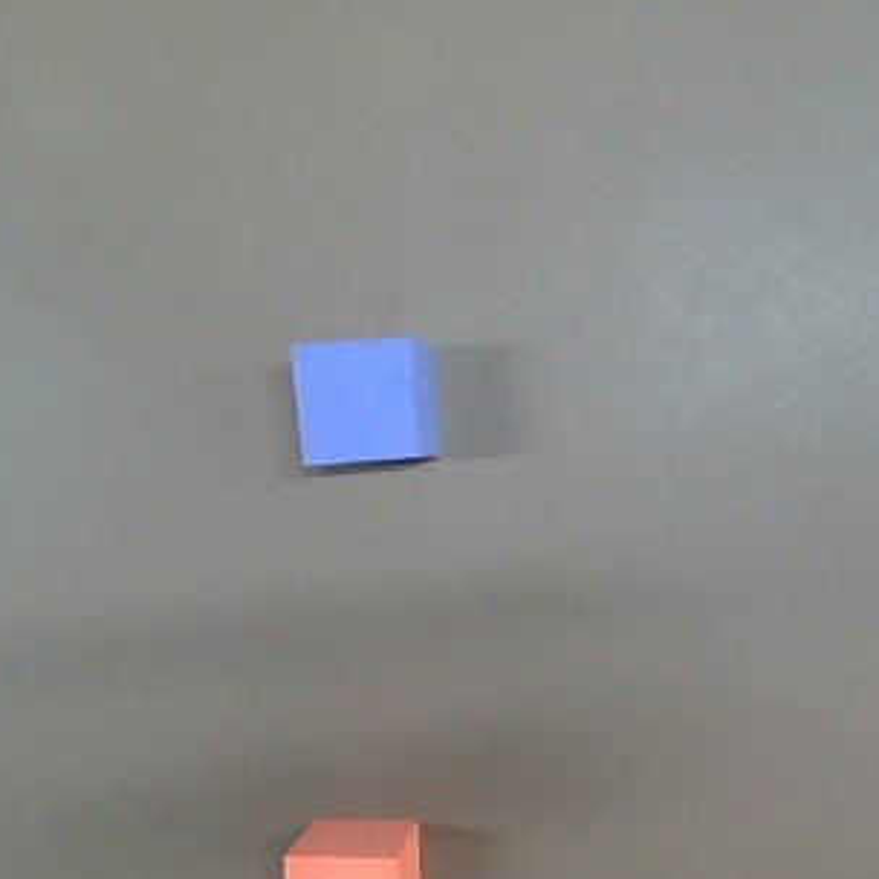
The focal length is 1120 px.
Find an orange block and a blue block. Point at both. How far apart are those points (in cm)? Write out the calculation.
Orange block: at (348, 868), depth ≈ 59.4 cm
Blue block: at (362, 391), depth ≈ 55.1 cm
Difference across the image ≈ 24.6 cm
Depth difference = 59.4 - 55.1 = 4.3 cm
Total distance = sqrt(difference across the image^2 + depth difference^2) = sqrt(24.6^2 + 4.3^2) = 25.0 cm
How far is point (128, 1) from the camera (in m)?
0.585
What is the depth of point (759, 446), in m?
0.608
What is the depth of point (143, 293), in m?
0.609
